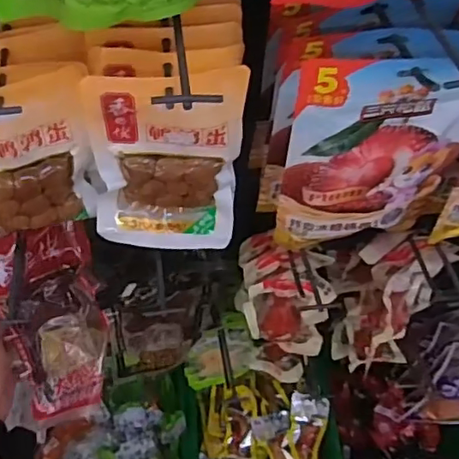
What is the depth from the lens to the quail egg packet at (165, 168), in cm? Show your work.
Edge pixels: (165, 77), (165, 249)
True span parallel to the image plane ≈ 14.0 cm
Span in pixels = 249 - 77 = 172 px
Focal length ≈ 560 px
Distance = focal length · true span / span in pixels = 560 · 14.0 / 172 = 45.6 cm
